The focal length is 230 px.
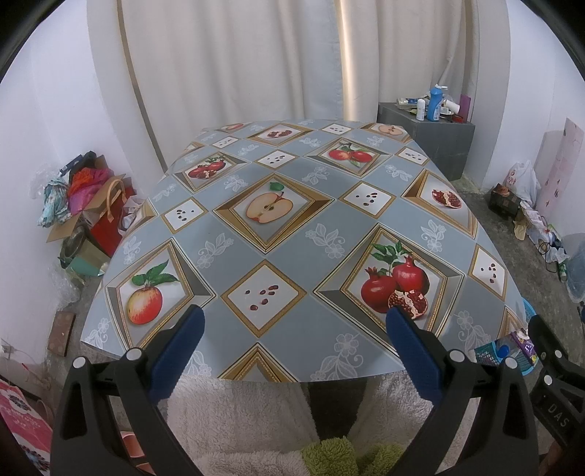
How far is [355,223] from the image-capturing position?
0.284 metres

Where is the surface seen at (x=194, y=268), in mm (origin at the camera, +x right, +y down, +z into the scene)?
(-121, 27, 259)

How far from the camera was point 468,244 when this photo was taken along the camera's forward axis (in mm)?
238

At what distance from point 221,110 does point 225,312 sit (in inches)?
48.49

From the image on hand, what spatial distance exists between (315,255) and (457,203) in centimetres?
26.2

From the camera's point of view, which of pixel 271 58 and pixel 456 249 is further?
pixel 271 58

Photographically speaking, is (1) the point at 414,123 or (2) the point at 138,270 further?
(1) the point at 414,123

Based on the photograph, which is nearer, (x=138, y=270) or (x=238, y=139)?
(x=138, y=270)

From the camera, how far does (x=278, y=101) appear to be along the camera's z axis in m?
1.056

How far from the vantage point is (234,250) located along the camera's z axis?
274 mm

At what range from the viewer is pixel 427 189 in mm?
321

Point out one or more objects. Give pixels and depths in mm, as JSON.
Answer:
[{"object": "fruit-print cloth", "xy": [293, 226], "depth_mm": 291}]

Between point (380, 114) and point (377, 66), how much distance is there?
27.3 cm

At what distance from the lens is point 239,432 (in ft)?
0.518

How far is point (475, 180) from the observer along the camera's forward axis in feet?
3.374

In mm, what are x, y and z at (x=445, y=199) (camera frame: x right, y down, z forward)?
(253, -78, 302)

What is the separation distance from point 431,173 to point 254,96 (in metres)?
1.067

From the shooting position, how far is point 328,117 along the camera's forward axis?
106.4 centimetres
